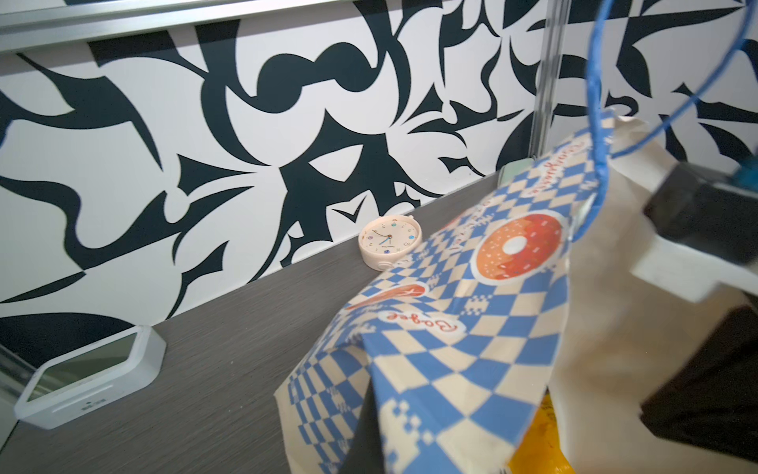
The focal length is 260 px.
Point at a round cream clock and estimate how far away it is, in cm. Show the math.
Pixel: (391, 236)
Endpoints: (363, 259), (412, 218)
Span in the image = sqrt((412 - 363)**2 + (259 - 218)**2) = 64 px
True span ~ 13.3 cm
Depth = focal length * true span / span in the image = 260 * 13.3 / 64 = 54.0 cm
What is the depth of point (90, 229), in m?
0.403
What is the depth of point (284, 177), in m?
0.511
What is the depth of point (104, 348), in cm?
37.5
